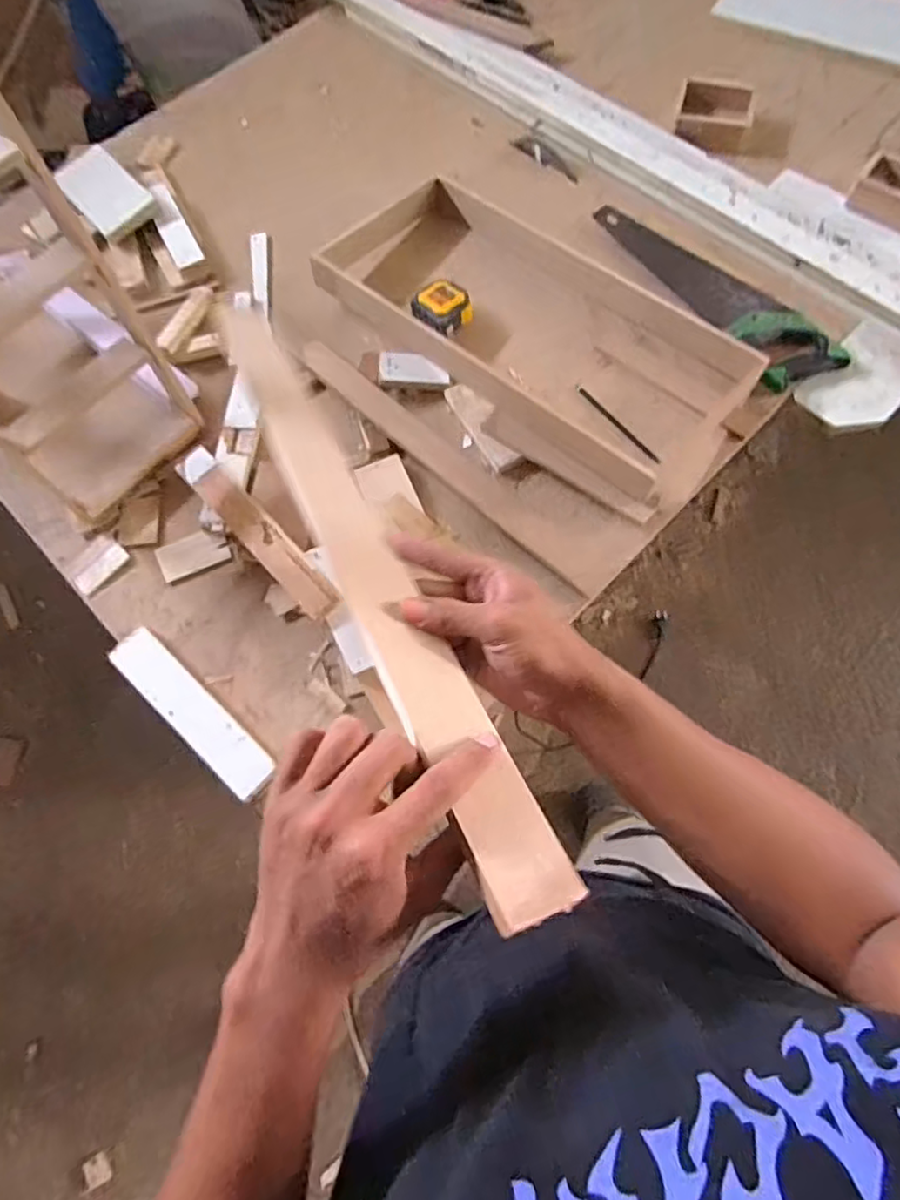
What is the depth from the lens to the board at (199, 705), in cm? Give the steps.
Edge pixels: (124, 639), (264, 787)
Actual span parallel to the image plane ≈ 24.5 cm
Span in the image = √((264 − 124)² + (787 − 639)²) = 204 px
Focal length ≈ 620 px
Depth = focal length × actual span ÷ span in the image = 620 × 24.5 ÷ 204 = 74.5 cm
